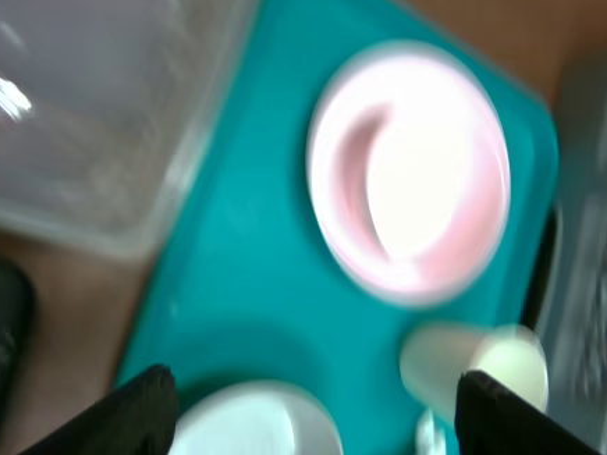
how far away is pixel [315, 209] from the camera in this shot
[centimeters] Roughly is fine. 30cm
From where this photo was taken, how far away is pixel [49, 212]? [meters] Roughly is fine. 0.26m
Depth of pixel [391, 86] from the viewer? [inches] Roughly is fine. 13in
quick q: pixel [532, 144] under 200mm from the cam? nope
